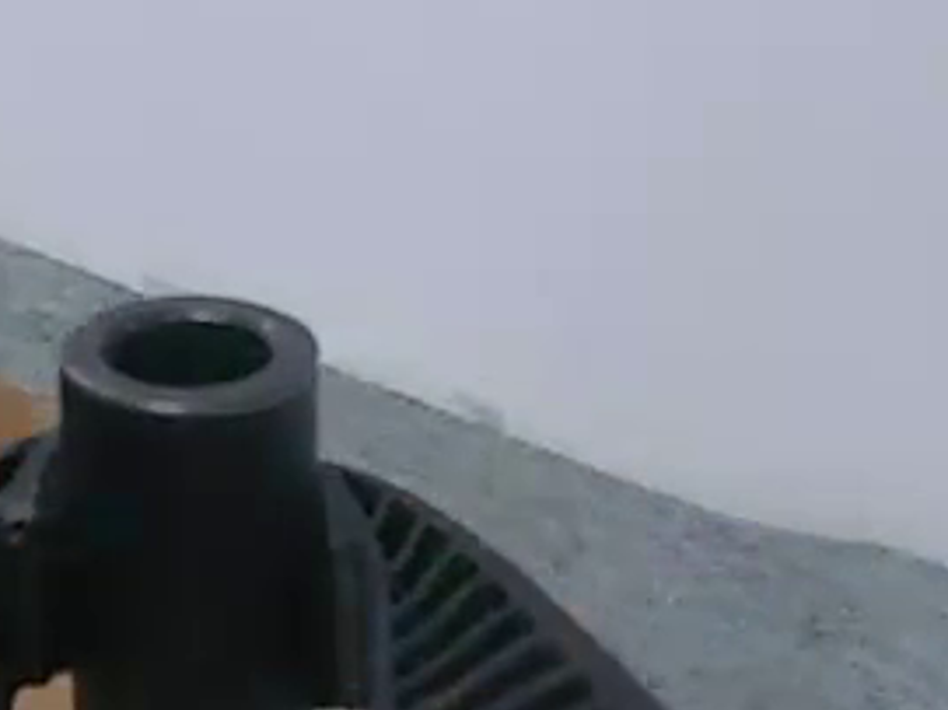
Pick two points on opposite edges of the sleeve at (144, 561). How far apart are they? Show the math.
Physical span ≈ 2.1 cm
Edge pixels: (40, 561), (330, 561)
Span in the image = 330 − 40 = 290 px
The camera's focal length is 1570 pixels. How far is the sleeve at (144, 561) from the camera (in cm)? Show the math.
Depth = focal length × physical span ÷ span in the image = 1570 × 2.1 ÷ 290 = 11.4 cm
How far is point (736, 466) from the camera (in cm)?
41.0
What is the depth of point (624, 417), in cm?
41.2
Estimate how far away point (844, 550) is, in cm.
39.4
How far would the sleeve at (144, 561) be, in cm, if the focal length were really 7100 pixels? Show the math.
Depth = focal length × physical span ÷ span in the image = 7100 × 2.1 ÷ 290 = 51.4 cm
